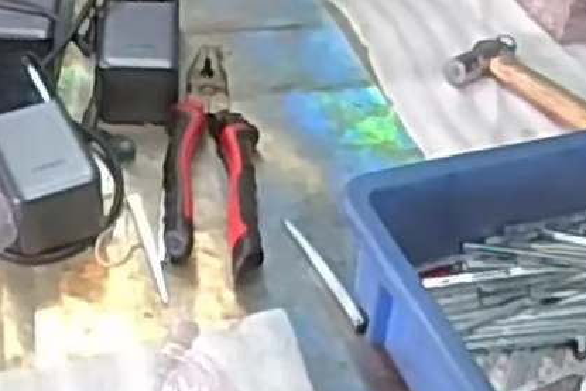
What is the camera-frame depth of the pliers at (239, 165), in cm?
67.5
